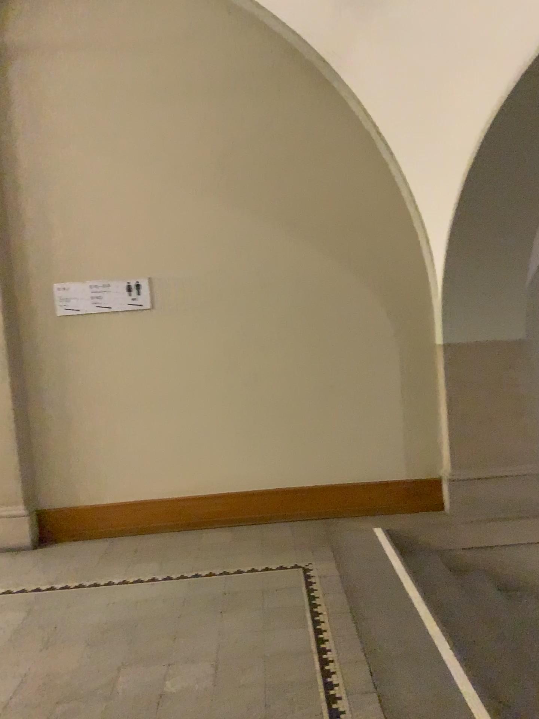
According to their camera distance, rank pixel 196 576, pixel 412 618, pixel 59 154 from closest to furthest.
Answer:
pixel 412 618 < pixel 196 576 < pixel 59 154

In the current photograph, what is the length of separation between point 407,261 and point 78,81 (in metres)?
2.48

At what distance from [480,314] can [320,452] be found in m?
1.41

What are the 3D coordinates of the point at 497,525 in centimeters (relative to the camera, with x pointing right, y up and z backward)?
(149, -113, -389)

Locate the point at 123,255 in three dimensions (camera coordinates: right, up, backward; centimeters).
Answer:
(-97, 64, -400)

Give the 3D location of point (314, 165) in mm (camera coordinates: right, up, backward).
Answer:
(308, 1241, -3980)

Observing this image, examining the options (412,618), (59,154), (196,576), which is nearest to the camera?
(412,618)

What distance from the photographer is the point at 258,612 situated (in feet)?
9.34

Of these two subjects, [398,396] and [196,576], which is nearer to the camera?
[196,576]

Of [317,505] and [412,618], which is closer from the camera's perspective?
[412,618]

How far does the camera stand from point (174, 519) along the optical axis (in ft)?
13.3

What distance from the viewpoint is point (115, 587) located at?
10.6 feet

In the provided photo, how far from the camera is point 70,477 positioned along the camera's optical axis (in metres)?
4.10

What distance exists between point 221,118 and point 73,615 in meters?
3.10

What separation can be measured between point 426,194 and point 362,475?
1.90 metres

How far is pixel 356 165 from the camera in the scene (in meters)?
3.98

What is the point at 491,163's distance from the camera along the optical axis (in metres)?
3.18

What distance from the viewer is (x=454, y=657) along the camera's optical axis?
105 inches

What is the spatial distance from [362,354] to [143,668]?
2364 mm

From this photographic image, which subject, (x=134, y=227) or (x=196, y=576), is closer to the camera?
(x=196, y=576)

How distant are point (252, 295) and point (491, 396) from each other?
1730mm

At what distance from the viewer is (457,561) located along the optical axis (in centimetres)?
383

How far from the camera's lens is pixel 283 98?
13.0 feet
